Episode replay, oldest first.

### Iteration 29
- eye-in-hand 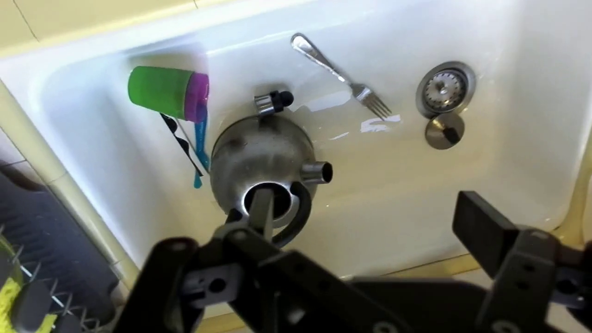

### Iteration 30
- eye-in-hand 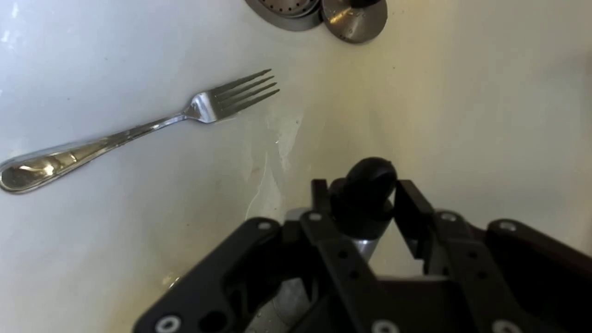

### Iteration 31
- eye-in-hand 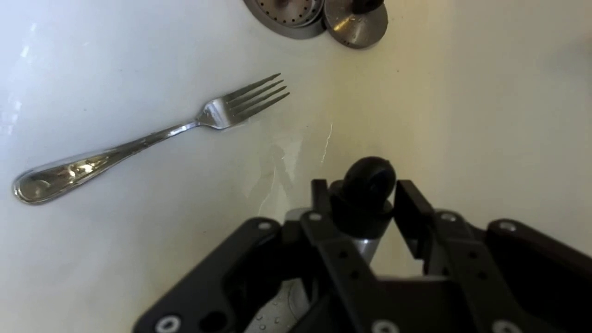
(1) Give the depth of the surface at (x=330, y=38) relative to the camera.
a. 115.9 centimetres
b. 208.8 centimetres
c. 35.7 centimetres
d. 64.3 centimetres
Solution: c
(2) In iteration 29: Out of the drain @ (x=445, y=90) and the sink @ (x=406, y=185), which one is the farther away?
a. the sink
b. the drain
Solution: a
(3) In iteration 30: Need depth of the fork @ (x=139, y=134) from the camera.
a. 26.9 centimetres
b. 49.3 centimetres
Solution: a
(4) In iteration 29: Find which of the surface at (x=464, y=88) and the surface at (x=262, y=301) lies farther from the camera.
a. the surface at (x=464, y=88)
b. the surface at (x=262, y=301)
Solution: a
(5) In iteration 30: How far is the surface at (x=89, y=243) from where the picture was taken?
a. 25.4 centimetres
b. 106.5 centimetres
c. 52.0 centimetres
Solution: a
